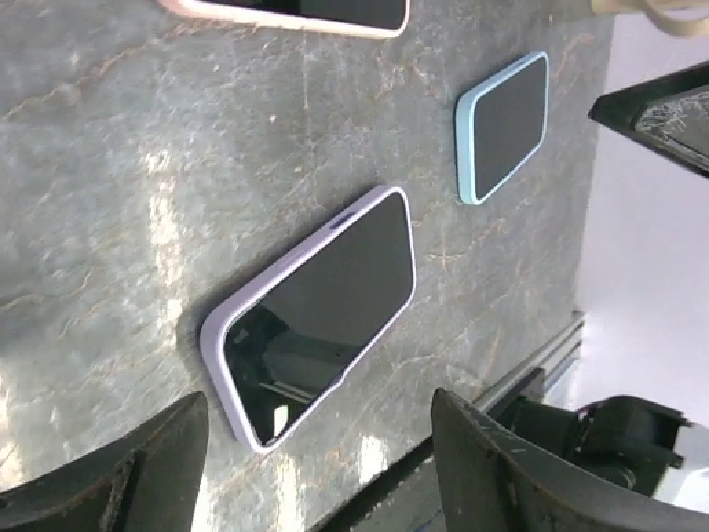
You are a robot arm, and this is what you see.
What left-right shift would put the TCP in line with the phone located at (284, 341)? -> 16mm to the left
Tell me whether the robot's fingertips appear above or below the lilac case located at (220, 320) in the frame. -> below
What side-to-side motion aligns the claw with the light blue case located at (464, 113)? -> 92mm to the right
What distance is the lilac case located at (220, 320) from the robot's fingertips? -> 77mm
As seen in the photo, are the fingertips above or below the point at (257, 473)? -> above
